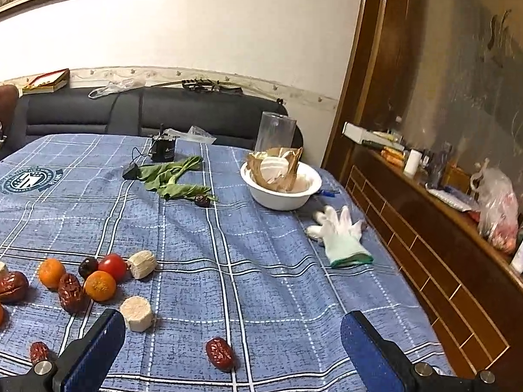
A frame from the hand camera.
Estimate the distance that separates the white glove at (342,236) and the white bowl at (280,198).
about 11.9 cm

How far is the white bowl from where the picture was taken?
about 43.1 cm

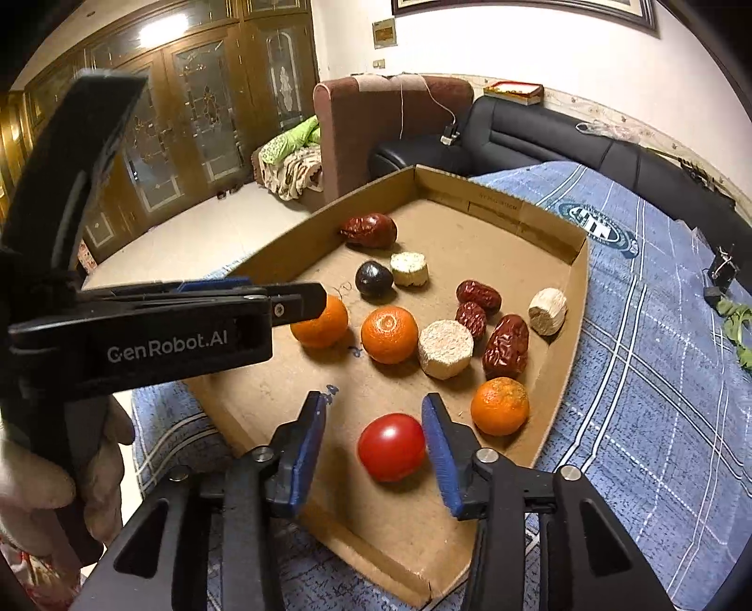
Estimate the distance that separates the red tomato at (391,447) and the dark plum at (374,278).
about 11.6 cm

How far is the dark plum from where the picture was taken?
about 19.5 cm

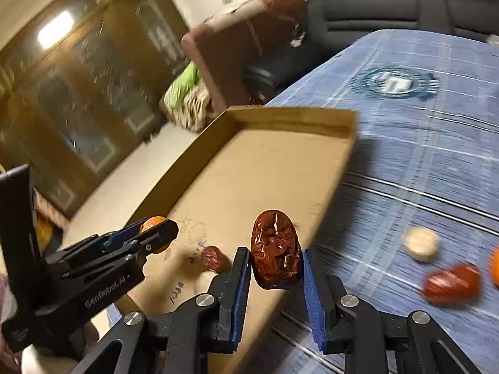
How far is the date from where the picture was taken?
about 11.6 cm

